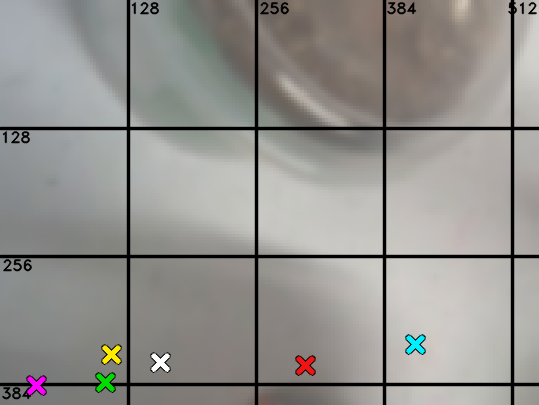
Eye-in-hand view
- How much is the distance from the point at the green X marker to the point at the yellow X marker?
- 0.7 centimetres
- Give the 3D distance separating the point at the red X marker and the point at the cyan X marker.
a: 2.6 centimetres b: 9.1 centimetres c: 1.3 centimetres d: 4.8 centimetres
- d
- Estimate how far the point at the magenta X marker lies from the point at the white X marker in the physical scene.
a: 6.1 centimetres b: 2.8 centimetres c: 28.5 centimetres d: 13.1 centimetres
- b
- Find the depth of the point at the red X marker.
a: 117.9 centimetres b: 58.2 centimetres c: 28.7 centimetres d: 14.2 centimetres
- d
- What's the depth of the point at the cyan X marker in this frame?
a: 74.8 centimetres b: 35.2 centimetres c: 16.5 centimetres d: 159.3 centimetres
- c
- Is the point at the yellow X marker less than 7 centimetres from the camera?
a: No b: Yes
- a
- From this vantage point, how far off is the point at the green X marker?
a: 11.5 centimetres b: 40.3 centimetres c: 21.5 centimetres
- a
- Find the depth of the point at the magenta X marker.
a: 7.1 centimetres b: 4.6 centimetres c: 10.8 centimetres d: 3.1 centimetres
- c
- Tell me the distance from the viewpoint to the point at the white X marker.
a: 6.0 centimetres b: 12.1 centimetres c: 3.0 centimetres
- b
